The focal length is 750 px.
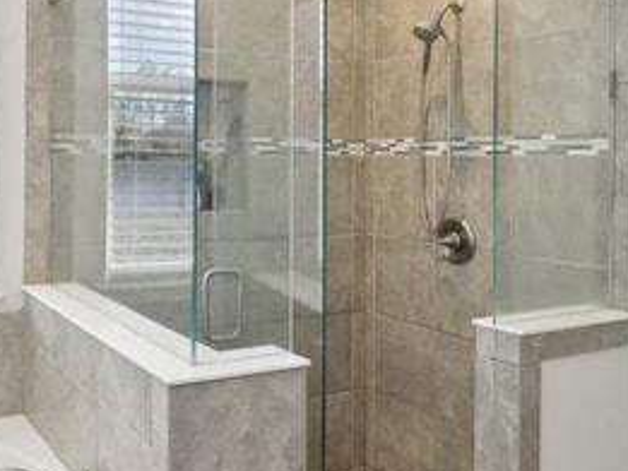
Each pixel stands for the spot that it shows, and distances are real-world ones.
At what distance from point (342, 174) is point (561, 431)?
129 centimetres

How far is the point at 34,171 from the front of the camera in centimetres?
250

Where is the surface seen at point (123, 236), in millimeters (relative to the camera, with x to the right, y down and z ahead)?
(-556, 4, 2143)

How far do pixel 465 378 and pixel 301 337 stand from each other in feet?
3.82

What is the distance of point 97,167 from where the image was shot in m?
2.26

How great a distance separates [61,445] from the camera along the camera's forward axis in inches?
89.5

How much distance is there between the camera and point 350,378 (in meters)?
3.30

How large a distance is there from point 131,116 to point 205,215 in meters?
0.45

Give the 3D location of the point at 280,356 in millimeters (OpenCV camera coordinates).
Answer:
(-93, 290, 1882)

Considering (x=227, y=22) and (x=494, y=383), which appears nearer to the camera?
(x=227, y=22)

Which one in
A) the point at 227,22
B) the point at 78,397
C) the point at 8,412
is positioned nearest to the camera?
the point at 227,22

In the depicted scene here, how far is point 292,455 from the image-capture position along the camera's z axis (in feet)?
6.16

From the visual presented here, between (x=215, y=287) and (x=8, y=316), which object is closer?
(x=215, y=287)

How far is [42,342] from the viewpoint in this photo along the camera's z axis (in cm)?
238

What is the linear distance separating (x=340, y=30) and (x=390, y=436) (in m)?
1.67

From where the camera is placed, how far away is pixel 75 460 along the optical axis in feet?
7.15

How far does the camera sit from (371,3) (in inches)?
126

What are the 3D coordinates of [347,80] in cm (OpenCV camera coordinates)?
(13, -65, 318)

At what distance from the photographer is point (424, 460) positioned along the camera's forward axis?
3.09 meters

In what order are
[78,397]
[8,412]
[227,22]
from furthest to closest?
[8,412] > [78,397] > [227,22]

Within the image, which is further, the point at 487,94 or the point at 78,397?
the point at 487,94

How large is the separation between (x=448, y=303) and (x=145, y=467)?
1.49 metres

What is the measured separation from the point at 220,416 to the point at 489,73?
149 centimetres
